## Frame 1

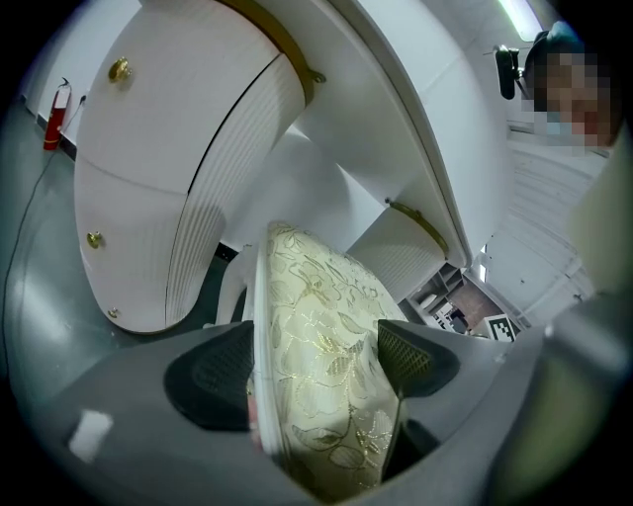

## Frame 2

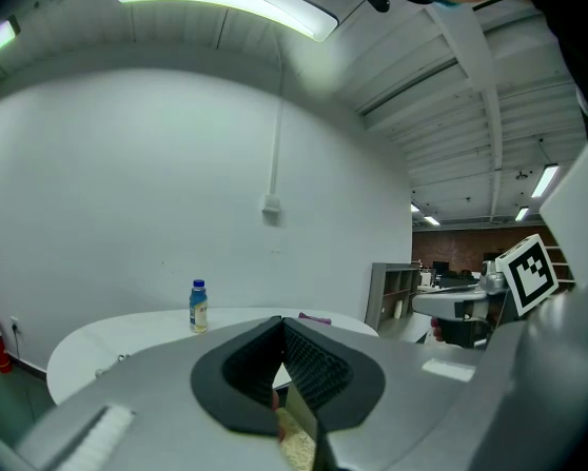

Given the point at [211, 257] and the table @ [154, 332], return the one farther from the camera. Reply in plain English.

In terms of distance to the camera, between the point at [211, 257] and the table @ [154, 332] the larger belongs to the point at [211, 257].

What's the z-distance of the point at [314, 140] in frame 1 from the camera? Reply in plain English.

Judging by eye, the point at [314, 140] in frame 1 is 440 mm from the camera.

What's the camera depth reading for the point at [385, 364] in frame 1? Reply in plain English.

The point at [385, 364] in frame 1 is at a depth of 72 mm.

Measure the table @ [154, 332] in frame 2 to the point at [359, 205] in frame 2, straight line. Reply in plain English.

Measured in 3D, the distance from the table @ [154, 332] in frame 2 to the point at [359, 205] in frame 2 is 1606 mm.

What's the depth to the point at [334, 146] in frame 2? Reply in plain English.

The point at [334, 146] in frame 2 is at a depth of 1260 mm.

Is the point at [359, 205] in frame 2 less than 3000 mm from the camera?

yes

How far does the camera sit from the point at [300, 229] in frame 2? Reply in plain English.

The point at [300, 229] in frame 2 is at a depth of 1051 mm.

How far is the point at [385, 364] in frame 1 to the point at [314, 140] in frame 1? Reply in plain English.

Measured point to point, the point at [385, 364] in frame 1 and the point at [314, 140] in frame 1 are 579 mm apart.

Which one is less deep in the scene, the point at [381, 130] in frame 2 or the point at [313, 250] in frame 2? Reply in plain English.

Of the point at [381, 130] in frame 2 and the point at [313, 250] in frame 2, the one in front from the camera's view is the point at [313, 250] in frame 2.

